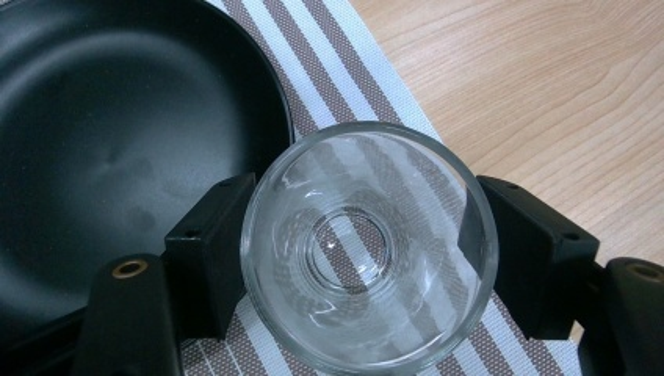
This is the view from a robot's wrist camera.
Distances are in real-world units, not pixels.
Input: How far do you reckon the spot at (162, 148) is from the spot at (188, 141)? Answer in a sentence.
Output: I get 0.6 inches.
Input: Is a black plate visible?
Output: yes
Input: What distance is the striped placemat at (329, 71) from the camera at? Tell me briefly. Write not visible for anything that's not in the picture.
Output: 8.3 inches.
Input: Between the spot at (57, 133) and the spot at (407, 99), what's the distance? Tell me briefly.
Output: ~8.2 inches
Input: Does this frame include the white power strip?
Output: no
